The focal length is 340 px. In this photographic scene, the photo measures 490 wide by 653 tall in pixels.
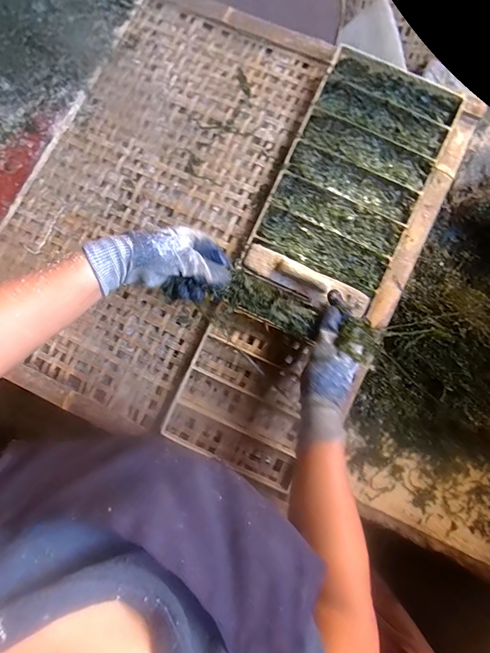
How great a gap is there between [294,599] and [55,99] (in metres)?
0.818

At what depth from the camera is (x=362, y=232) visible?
0.571 m

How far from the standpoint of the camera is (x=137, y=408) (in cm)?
59.7

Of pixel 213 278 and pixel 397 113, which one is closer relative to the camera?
pixel 213 278

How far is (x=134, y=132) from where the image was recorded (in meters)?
0.629

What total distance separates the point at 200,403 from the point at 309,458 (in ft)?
0.743

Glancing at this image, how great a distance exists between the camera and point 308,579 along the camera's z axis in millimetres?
267

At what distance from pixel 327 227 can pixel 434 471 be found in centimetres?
48.9

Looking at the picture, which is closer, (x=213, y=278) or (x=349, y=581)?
(x=349, y=581)

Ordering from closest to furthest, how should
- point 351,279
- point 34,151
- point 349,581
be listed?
point 349,581 → point 351,279 → point 34,151

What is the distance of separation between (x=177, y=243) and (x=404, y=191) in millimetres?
403

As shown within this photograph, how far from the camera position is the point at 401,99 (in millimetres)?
600

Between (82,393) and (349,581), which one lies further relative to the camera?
(82,393)

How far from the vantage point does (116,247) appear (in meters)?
0.388

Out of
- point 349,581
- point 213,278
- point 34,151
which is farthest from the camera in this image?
point 34,151

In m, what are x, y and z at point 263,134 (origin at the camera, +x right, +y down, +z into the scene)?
(0.033, -0.341, 0.610)

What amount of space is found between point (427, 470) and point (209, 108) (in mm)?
778

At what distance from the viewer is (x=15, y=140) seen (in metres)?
0.627

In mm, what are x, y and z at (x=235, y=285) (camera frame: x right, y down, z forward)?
(-13, -57, 479)

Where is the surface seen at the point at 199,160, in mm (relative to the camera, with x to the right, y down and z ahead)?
(-82, -298, 616)

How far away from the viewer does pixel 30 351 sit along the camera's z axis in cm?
38.4

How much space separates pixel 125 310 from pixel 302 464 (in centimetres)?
38.4

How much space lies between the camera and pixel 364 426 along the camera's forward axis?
0.671 m
